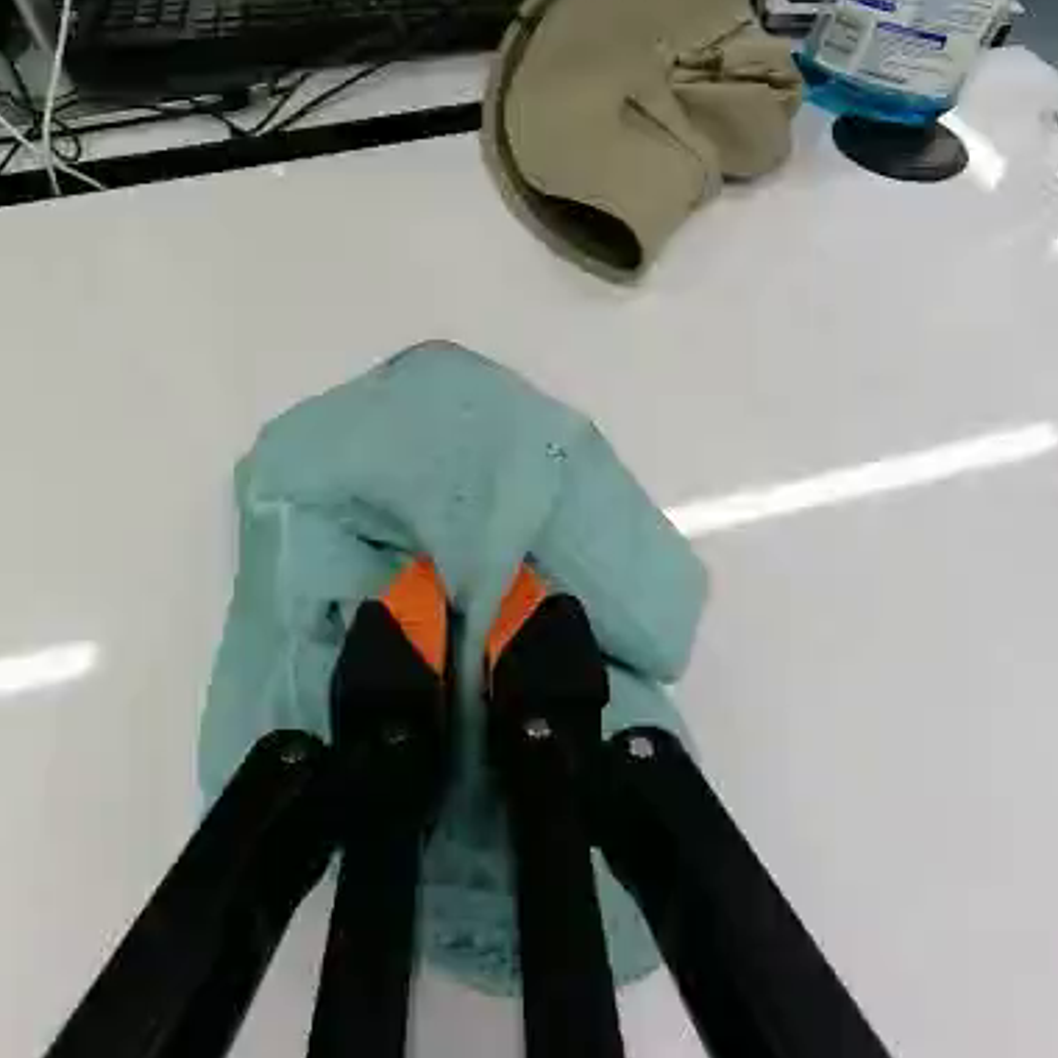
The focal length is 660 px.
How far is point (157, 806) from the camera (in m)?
0.237
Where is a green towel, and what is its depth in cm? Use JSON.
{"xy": [438, 455], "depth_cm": 16.1}
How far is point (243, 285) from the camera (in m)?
0.385
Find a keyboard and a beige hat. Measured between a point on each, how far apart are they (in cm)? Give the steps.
Keyboard: pixel (196, 34), depth ≈ 46.5 cm
Beige hat: pixel (641, 90), depth ≈ 43.2 cm
Gap across the image ≈ 31.0 cm
Depth gap = 46.5 - 43.2 = 3.3 cm
Total distance = sqrt(gap across the image^2 + depth gap^2) = sqrt(31.0^2 + 3.3^2) = 31.2 cm
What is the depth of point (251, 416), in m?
0.334
